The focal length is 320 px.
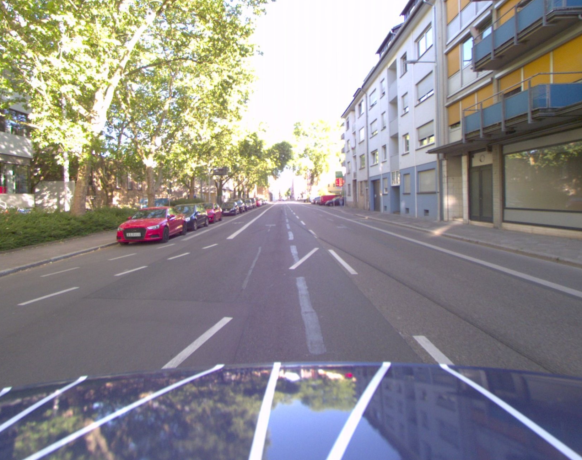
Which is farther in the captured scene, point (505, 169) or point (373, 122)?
point (373, 122)

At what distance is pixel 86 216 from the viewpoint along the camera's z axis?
14.7 metres

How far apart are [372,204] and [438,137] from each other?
50.5ft

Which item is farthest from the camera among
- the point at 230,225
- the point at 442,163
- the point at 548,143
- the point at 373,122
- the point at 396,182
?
the point at 373,122

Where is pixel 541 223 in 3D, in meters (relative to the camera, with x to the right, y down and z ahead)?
(8.45, -0.27, 11.35)

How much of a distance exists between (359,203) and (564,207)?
2473 centimetres

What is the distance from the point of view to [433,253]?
967cm

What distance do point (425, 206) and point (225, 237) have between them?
12631 mm

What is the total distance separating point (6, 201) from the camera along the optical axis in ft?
79.3

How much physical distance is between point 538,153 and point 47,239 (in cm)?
1837

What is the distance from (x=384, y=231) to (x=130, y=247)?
11.3m

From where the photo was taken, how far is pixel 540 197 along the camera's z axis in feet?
43.0

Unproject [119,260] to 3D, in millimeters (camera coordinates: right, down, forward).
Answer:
(-5242, 881, 9768)

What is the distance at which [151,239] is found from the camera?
38.6 feet

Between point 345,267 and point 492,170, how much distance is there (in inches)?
384

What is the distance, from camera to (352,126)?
39290 mm

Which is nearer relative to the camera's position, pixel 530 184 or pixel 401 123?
pixel 530 184

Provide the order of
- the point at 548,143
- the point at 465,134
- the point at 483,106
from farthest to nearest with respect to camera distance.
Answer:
the point at 465,134 → the point at 483,106 → the point at 548,143

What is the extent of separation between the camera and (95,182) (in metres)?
40.2

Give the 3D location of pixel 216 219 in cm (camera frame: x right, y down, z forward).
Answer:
(-534, -79, 2282)

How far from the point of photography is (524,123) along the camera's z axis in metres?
9.65

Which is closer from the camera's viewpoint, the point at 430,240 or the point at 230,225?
the point at 430,240

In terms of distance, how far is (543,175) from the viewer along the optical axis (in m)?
13.0
